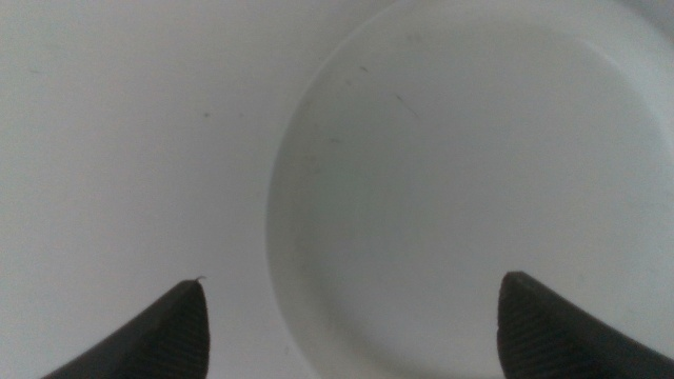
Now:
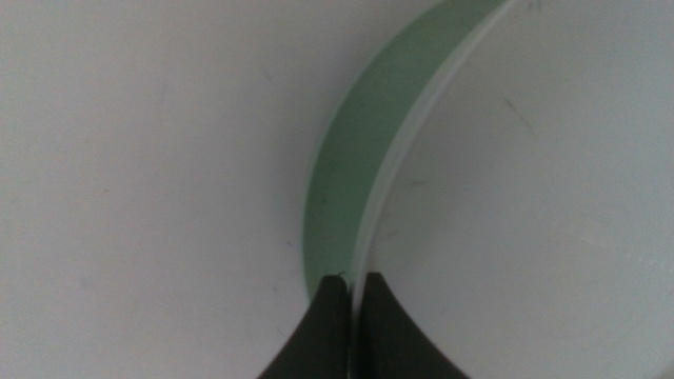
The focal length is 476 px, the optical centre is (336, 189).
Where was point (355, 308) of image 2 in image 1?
on the gripper
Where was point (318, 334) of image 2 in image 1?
on the gripper
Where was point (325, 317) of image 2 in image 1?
on the gripper
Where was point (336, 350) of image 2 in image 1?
on the gripper
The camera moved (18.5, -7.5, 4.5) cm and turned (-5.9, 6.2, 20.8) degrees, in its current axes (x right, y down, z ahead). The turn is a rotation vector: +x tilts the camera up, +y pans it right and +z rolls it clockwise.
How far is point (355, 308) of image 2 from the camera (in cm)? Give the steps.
Match in image 1: it moves with the camera, so can't triangulate
Depth by eye ≈ 10.8 cm
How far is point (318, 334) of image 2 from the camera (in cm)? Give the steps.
Match in image 1: it moves with the camera, so can't triangulate
Depth by eye ≈ 8.8 cm
